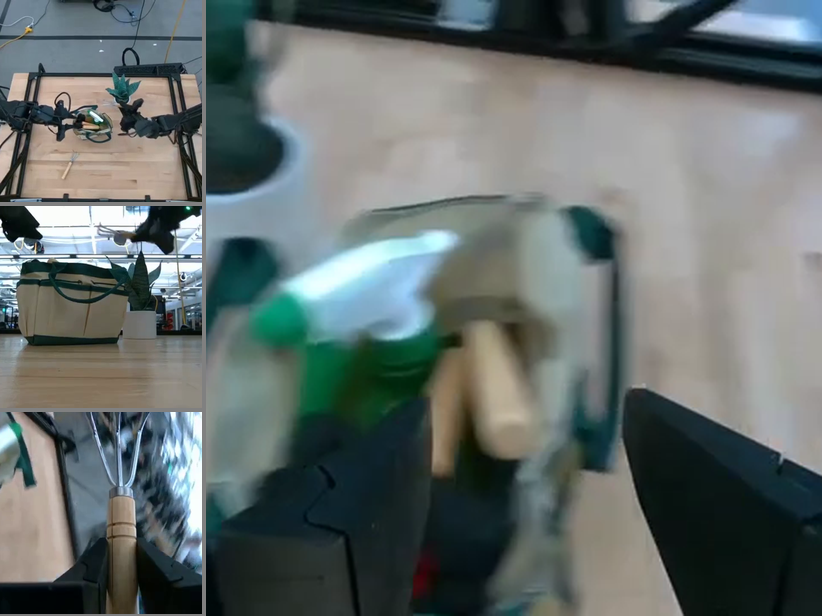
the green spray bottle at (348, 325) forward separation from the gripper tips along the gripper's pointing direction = 9.1 cm
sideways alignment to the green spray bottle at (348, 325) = left 5.5 cm
